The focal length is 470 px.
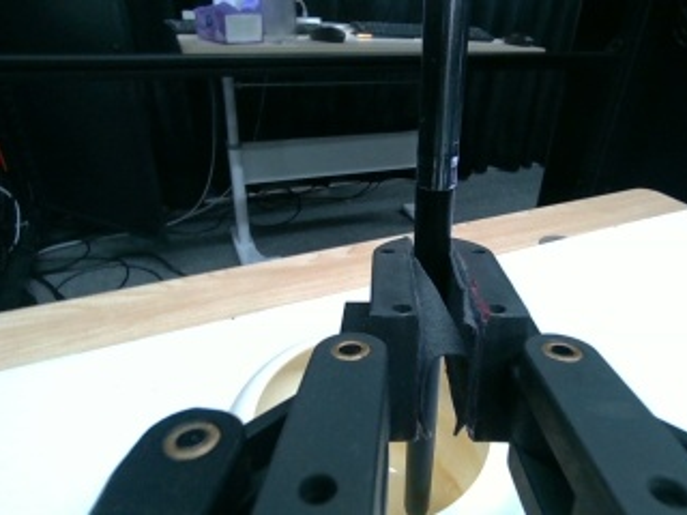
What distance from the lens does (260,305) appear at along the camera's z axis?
38.8 centimetres

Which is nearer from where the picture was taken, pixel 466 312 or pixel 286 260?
pixel 466 312

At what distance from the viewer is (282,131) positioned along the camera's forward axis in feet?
5.50

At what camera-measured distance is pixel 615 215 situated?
1.799 feet

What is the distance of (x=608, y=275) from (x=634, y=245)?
78 mm

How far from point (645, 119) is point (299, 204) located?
1361 mm

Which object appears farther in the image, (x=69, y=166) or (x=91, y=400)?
(x=69, y=166)

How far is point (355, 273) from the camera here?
430 millimetres

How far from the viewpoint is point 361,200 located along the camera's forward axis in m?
2.18

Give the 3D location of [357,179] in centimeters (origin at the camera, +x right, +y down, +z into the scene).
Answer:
(7.2, -37.6, 224.5)

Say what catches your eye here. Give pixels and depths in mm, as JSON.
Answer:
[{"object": "pen", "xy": [441, 129], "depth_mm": 92}]

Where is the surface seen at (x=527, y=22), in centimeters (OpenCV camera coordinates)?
(76.7, -98.2, 187.9)

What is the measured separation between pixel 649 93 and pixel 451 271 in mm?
1523

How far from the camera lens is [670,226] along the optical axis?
1.609 feet

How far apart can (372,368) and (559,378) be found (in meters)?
0.03

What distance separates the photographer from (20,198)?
1627 mm

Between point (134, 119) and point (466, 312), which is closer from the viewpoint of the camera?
point (466, 312)

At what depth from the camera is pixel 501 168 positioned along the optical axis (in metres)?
2.51
